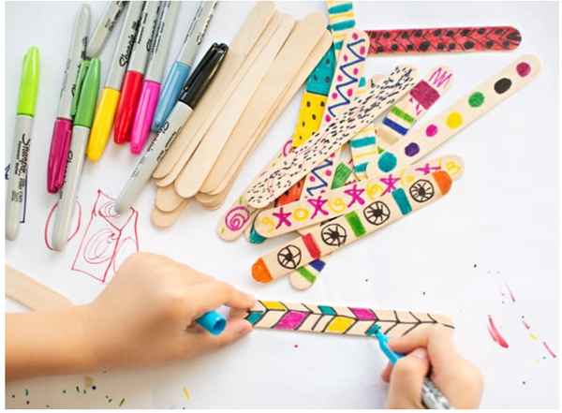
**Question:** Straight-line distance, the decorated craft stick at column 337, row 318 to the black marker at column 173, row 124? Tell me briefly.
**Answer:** Somewhere around 17.2 cm.

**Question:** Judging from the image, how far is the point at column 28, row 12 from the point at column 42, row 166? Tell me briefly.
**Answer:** approx 11.4 cm

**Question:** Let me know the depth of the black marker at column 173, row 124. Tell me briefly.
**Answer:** Maybe 59.4 cm.

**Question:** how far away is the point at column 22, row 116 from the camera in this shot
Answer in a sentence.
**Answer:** I'd say 61.1 cm.

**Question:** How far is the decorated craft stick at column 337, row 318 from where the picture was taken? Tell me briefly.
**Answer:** Close to 57.3 cm.

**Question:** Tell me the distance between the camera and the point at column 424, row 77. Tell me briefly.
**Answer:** Roughly 59.5 cm from the viewpoint.

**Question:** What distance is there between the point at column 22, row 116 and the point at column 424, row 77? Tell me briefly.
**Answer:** Roughly 28.2 cm in a straight line.

